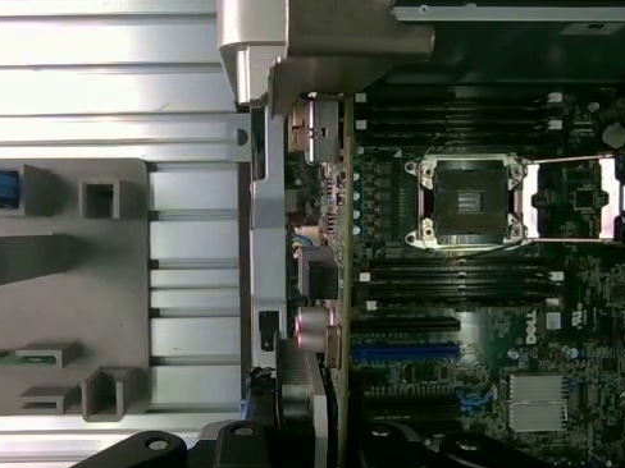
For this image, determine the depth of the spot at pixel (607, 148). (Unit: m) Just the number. 0.406
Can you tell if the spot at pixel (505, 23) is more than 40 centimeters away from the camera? no
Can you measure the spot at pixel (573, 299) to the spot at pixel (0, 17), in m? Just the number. 0.512
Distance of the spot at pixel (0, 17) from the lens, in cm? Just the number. 39.1
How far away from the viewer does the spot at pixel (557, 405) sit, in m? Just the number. 0.405
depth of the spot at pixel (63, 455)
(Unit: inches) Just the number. 15.7
